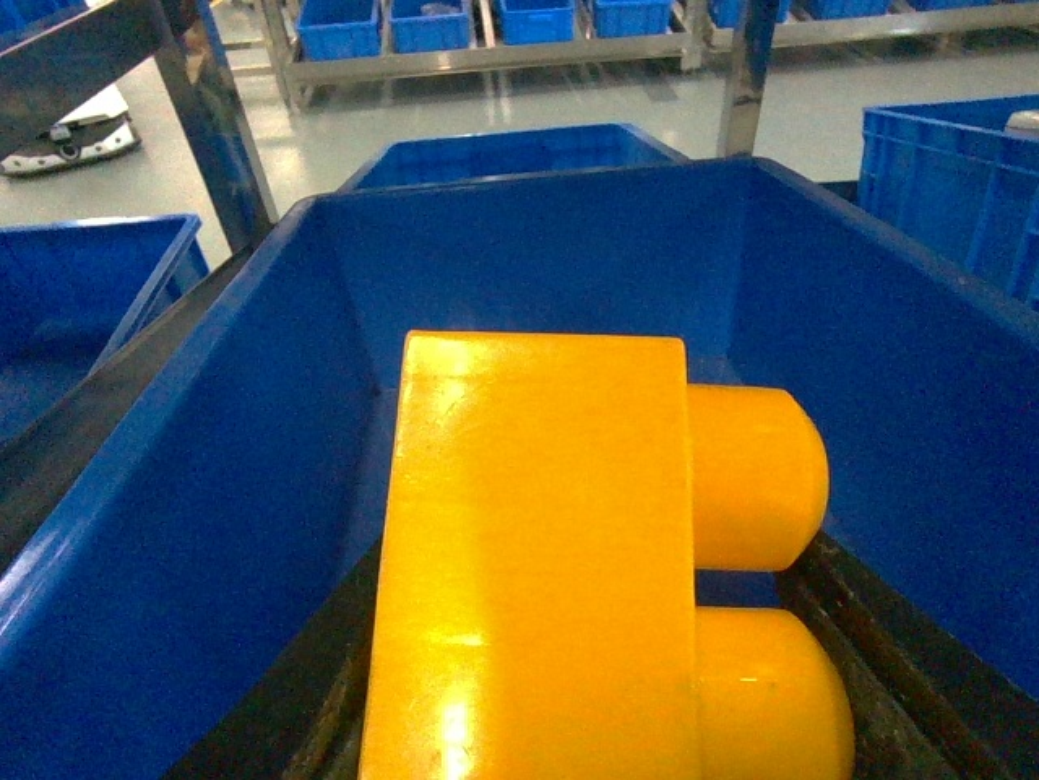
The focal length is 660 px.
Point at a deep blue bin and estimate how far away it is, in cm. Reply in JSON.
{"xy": [492, 155], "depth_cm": 82.9}
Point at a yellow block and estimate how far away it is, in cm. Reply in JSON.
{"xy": [531, 657], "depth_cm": 6.6}
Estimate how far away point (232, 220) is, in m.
0.78
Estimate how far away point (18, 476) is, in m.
0.43
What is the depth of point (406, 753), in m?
0.06
